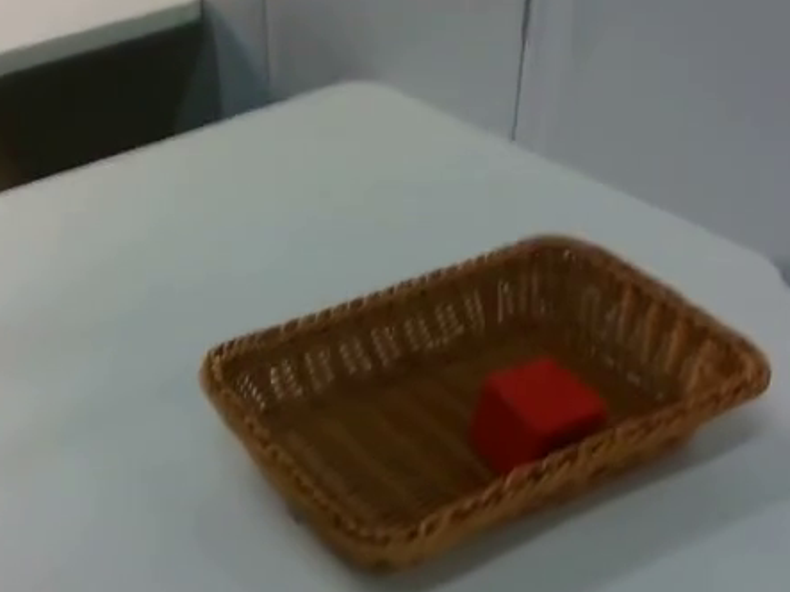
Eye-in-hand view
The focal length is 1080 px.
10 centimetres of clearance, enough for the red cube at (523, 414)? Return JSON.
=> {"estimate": true}
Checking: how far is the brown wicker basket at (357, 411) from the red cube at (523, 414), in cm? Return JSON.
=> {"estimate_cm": 12.0}
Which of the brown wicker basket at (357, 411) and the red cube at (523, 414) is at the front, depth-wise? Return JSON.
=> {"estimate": "red cube"}
